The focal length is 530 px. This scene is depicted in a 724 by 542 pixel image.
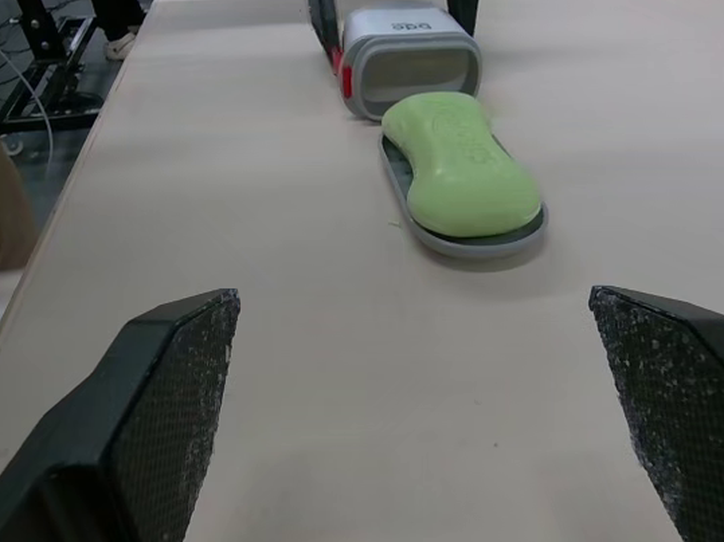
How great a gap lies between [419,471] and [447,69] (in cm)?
20.3

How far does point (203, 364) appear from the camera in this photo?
83 mm

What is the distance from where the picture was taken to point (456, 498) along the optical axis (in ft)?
0.423

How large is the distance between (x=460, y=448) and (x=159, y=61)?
332 millimetres

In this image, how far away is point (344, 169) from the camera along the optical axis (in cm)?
24.7

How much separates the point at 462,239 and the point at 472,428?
0.075 metres

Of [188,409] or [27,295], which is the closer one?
[188,409]

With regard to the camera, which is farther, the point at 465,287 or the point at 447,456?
the point at 465,287

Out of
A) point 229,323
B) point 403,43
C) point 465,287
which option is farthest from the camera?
point 403,43

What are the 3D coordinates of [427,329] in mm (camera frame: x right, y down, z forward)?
(22, 19, 172)

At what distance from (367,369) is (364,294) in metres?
0.034

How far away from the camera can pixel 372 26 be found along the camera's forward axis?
25.8 cm

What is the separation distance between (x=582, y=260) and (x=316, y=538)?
13.6 cm

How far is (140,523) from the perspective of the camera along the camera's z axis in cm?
6.3

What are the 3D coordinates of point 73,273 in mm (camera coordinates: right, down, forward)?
(-108, 1, 197)

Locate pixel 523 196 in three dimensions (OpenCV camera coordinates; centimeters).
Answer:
(6.0, -2.8, 19.3)

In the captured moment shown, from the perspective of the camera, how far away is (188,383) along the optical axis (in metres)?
0.077

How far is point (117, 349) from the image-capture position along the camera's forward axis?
0.228 feet

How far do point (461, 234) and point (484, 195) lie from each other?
0.016 metres

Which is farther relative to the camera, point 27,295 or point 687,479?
point 27,295

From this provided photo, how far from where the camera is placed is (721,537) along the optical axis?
6.7 cm

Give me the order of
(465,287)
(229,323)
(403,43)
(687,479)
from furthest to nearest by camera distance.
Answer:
(403,43) → (465,287) → (229,323) → (687,479)

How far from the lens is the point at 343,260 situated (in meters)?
0.198
